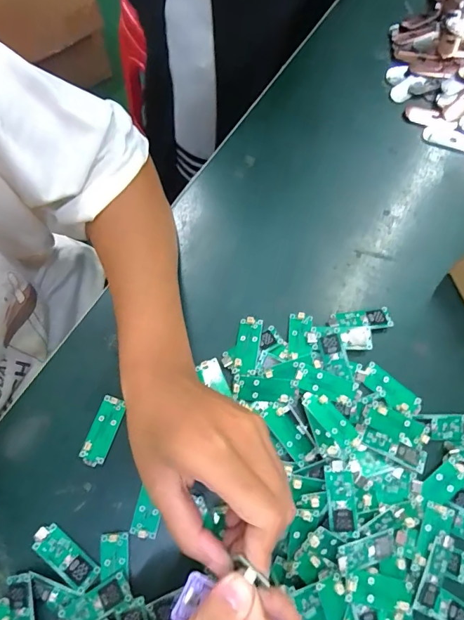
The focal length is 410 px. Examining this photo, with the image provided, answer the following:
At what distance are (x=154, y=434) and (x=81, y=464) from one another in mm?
119

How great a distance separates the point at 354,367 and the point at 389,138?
0.757ft

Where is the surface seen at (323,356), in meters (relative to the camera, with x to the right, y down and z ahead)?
(0.073, 0.037, 0.326)

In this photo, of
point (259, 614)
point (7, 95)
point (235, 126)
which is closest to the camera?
point (259, 614)

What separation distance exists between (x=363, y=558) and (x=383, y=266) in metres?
0.228

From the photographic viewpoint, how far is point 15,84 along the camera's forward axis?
259mm

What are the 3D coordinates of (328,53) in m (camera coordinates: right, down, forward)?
(0.102, -0.269, 0.432)

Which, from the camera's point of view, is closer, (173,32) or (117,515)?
(117,515)

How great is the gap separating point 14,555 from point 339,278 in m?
0.327

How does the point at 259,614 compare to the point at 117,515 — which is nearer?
the point at 259,614

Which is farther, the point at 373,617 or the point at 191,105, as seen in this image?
the point at 191,105

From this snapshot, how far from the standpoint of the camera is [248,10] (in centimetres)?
49.0

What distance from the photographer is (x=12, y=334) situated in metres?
0.356

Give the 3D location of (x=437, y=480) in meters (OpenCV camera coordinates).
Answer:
(0.151, 0.125, 0.300)

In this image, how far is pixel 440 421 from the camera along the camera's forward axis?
0.316 m

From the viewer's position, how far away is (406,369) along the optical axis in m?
0.332

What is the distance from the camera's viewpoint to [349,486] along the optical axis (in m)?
0.284

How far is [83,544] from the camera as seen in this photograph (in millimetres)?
290

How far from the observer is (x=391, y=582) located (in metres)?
0.278

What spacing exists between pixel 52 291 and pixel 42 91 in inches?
7.94

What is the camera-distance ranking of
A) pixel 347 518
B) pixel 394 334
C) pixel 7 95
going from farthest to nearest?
pixel 394 334, pixel 347 518, pixel 7 95

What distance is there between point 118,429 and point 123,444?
0.013 meters

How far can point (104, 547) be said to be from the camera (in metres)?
0.288
